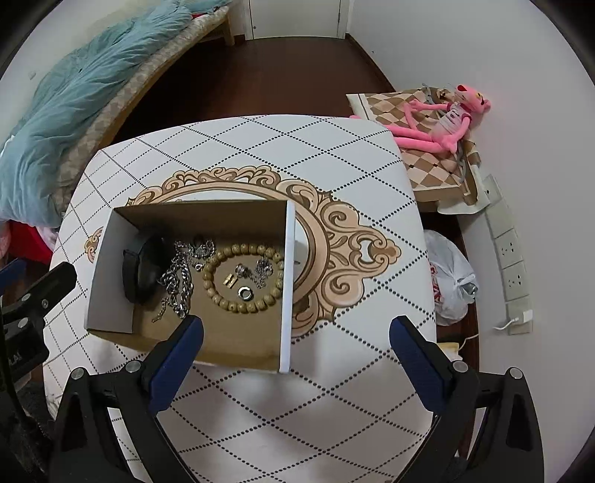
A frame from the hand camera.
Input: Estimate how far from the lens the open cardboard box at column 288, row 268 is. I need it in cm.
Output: 14.6cm.
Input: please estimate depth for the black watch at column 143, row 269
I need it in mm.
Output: 181mm.
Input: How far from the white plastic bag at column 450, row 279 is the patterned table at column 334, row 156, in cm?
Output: 43.7cm.
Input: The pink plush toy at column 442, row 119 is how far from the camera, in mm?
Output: 497mm.
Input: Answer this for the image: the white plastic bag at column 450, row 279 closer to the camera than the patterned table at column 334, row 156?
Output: No.
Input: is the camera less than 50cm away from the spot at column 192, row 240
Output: Yes.
